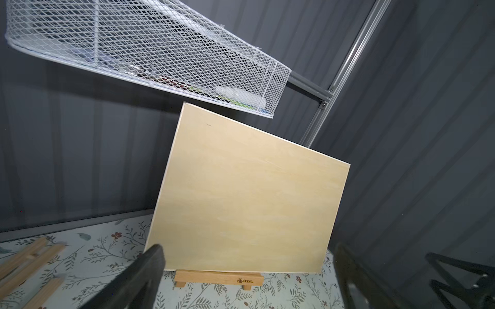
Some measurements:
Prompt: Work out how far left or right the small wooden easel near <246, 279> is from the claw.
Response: The lateral move that lines the hand up with the small wooden easel near <246, 279> is 0.2 cm to the left.

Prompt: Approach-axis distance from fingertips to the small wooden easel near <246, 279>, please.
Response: The approach-axis offset between the TCP and the small wooden easel near <246, 279> is 16.1 cm.

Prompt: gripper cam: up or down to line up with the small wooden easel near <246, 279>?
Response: For the jaws to point directly at the small wooden easel near <246, 279>, the camera frame direction is down.

